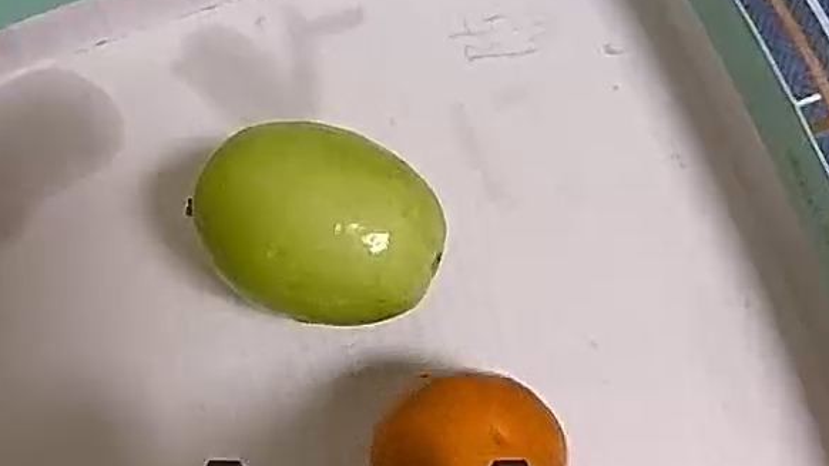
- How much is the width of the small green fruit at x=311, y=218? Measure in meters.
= 0.048
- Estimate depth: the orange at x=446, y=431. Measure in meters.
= 0.146
